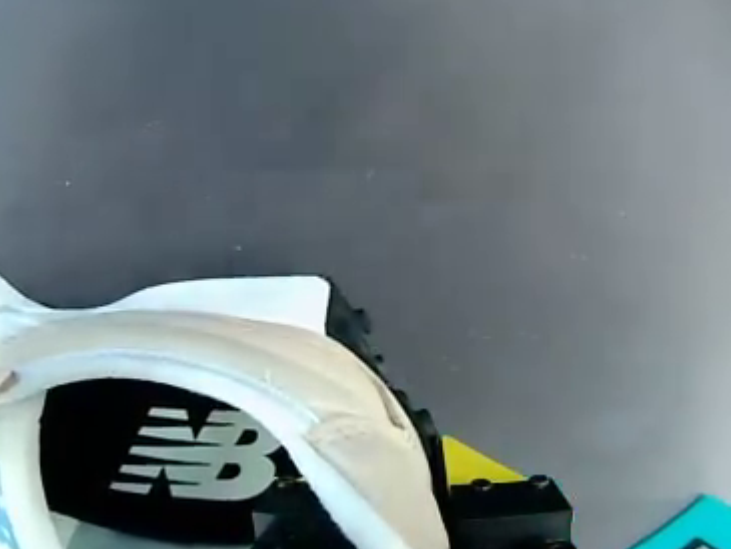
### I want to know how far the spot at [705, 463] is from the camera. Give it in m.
0.329 metres.

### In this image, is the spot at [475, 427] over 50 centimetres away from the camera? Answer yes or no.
No.

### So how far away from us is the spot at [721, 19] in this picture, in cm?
27.4 centimetres.

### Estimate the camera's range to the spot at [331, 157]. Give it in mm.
200 millimetres.

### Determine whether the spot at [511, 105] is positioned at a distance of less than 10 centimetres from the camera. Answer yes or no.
No.

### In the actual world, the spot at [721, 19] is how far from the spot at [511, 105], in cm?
35.6 centimetres.

